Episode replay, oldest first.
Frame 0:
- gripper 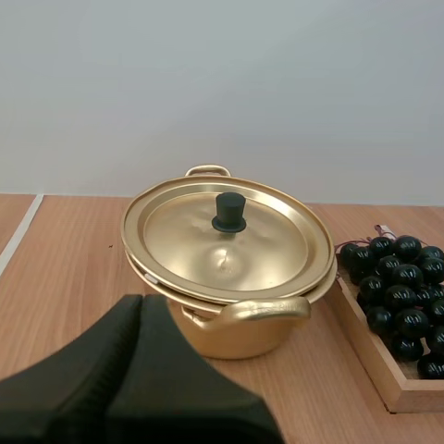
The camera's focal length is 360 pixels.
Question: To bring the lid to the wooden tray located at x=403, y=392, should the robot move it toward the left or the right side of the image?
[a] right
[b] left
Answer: a

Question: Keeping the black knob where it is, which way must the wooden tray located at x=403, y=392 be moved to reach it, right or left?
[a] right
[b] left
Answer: b

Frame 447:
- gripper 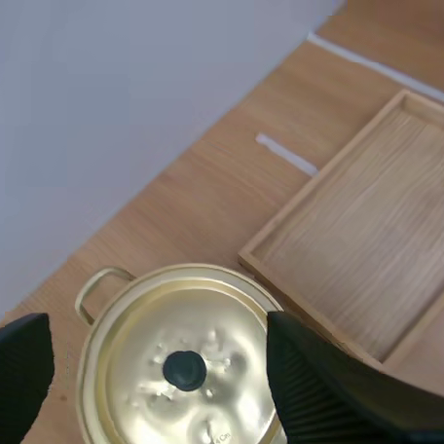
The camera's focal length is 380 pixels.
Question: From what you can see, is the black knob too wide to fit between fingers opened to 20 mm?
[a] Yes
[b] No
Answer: a

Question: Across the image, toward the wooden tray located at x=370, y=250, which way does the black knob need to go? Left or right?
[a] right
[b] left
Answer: a

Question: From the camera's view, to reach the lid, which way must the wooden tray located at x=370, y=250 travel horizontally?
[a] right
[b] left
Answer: b

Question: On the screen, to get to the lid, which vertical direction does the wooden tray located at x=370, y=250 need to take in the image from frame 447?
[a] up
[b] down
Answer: b

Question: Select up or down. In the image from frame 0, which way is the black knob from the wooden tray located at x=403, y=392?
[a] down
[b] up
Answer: b

